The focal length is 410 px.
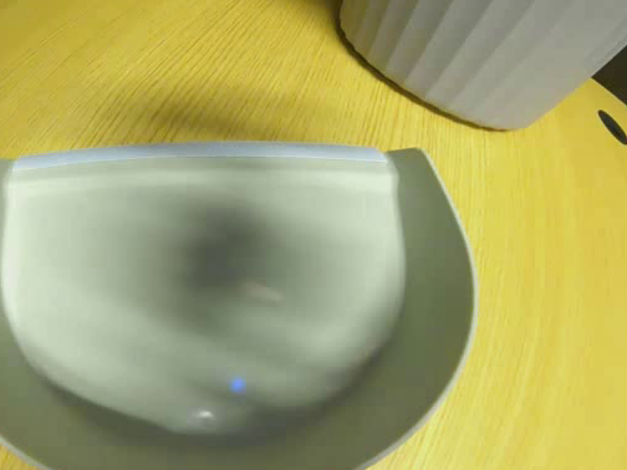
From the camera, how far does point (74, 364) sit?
0.130m

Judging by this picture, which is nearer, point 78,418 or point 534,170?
point 78,418

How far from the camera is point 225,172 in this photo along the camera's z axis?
0.172 meters

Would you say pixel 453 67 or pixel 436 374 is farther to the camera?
pixel 453 67

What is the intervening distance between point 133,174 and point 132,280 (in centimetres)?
5.4

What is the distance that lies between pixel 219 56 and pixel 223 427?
0.235 meters

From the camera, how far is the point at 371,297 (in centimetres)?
17.1

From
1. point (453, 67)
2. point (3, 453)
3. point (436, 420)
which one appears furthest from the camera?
point (453, 67)

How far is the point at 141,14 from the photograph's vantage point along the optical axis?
9.51 inches

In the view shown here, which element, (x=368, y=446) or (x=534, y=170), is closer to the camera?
(x=368, y=446)

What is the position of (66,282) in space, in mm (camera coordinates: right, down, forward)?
(-103, 21, 143)

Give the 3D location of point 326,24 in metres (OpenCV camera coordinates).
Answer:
(0.022, -0.186, 0.273)

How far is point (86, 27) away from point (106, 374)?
0.898ft

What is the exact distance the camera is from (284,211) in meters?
0.176

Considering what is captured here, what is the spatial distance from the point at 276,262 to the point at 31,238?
4.38 inches

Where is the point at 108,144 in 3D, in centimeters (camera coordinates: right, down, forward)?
(-10.1, -5.6, 18.0)

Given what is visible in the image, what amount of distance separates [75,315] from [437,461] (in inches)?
7.07

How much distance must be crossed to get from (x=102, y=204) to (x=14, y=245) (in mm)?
47

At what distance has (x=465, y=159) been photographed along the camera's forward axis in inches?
9.20

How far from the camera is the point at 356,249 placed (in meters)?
0.178

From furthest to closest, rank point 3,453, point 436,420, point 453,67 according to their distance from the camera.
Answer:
point 453,67, point 436,420, point 3,453

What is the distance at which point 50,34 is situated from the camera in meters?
0.218

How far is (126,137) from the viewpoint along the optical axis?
18.5 cm
